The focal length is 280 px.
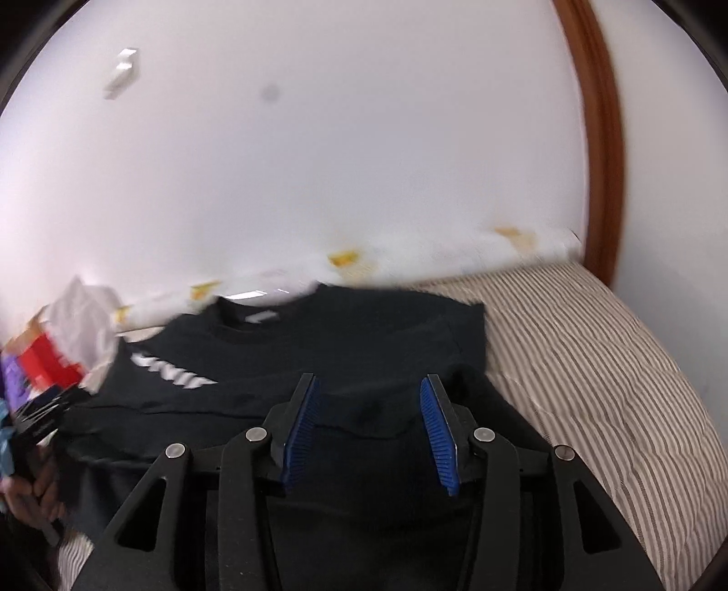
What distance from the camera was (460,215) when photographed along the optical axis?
1.213 feet

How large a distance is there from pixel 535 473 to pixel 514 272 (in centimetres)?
34.7

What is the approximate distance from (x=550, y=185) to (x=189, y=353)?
54.7cm

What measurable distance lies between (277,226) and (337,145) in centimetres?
14.2

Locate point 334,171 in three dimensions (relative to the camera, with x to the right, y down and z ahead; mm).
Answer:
(-49, -182, 339)

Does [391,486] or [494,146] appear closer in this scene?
[391,486]

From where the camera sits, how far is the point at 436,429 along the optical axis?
8.9 centimetres

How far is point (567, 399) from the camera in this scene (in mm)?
181

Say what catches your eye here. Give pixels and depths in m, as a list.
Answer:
- sweatshirt (346, 341): 0.283 m

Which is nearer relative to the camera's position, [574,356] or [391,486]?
[391,486]

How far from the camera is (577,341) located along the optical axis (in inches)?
9.04

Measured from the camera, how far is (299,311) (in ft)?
1.091

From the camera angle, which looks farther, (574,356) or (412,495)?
(574,356)

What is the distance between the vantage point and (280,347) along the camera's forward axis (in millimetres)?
291

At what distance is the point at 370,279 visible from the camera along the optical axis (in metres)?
0.363

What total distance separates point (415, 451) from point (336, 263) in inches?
10.69

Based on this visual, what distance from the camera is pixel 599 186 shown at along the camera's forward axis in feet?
1.051

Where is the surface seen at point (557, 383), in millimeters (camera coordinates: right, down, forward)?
(155, 61, 196)
